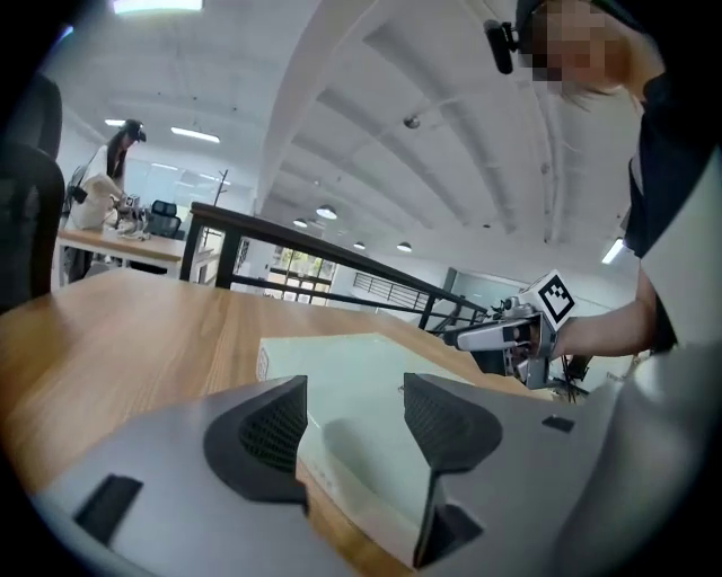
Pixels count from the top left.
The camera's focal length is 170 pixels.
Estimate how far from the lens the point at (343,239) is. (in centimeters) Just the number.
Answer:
787.5
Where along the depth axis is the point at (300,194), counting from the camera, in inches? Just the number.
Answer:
235.0
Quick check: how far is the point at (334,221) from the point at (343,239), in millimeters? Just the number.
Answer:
957
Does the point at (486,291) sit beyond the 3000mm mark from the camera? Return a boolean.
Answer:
true
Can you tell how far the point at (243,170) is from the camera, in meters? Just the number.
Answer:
3.797
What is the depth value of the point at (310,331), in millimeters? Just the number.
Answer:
447
